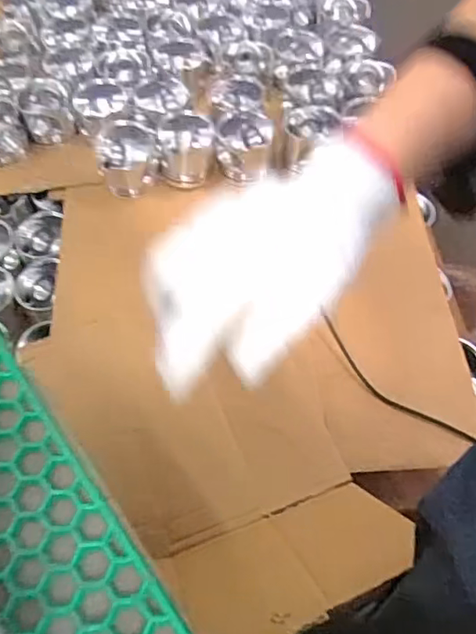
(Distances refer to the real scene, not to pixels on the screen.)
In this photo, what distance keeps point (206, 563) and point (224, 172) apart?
0.56m

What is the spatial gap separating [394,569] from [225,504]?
0.757 feet

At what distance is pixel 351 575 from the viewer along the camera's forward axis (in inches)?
17.56

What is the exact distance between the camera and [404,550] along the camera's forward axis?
455mm

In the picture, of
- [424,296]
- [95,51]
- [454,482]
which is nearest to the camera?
[454,482]

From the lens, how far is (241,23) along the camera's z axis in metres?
0.99

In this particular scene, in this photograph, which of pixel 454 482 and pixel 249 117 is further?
pixel 249 117

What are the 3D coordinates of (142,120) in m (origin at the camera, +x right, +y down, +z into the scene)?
(-0.148, -0.305, 0.850)

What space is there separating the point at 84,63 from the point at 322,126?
407mm

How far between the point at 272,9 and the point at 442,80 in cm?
85.6

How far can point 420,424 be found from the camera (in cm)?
67.4

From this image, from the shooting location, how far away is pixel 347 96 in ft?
2.95

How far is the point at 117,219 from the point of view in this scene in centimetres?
81.8

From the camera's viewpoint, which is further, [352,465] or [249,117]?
[249,117]

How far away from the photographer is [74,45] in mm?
928

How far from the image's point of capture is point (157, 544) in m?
0.59

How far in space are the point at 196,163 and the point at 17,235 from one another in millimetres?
294

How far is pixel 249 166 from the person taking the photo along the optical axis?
83.1 centimetres

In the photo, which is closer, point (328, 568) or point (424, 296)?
point (328, 568)

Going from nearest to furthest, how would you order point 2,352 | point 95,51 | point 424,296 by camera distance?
point 2,352 < point 424,296 < point 95,51

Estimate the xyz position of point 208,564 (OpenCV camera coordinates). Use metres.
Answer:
(-0.030, 0.249, 0.551)

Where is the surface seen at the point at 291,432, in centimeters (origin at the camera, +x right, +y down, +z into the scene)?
(6.3, 13.7, 65.7)

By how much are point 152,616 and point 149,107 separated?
0.83 metres
